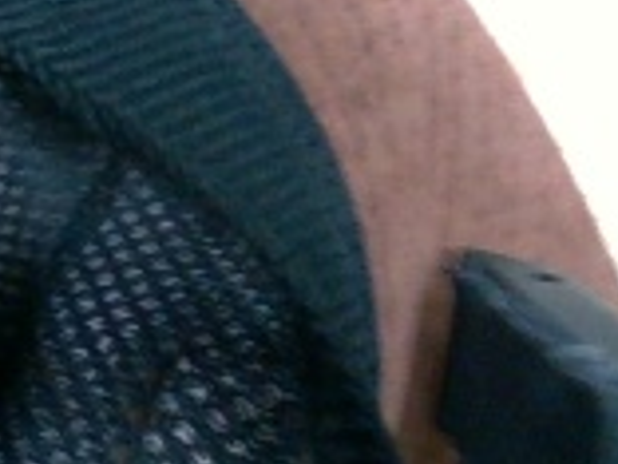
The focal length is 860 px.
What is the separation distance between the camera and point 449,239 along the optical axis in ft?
0.360

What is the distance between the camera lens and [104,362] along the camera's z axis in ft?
0.345

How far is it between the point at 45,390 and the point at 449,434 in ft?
0.159

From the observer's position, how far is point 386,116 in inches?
4.21

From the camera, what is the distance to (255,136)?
9.6 centimetres

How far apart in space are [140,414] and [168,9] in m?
0.048

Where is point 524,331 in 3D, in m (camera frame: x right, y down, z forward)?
(0.020, 0.010, 0.089)

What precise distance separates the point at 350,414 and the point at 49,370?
38mm

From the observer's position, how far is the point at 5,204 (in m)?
0.111

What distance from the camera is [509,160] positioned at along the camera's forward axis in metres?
0.114

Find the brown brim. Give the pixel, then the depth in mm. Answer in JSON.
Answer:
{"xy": [461, 156], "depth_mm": 111}

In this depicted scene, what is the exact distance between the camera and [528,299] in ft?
0.312

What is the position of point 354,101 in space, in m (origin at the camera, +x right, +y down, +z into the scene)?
(0.005, -0.015, 0.105)

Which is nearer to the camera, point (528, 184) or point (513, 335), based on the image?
point (513, 335)

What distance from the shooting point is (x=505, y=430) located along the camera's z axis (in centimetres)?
9.1

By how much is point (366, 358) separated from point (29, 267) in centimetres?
4.5
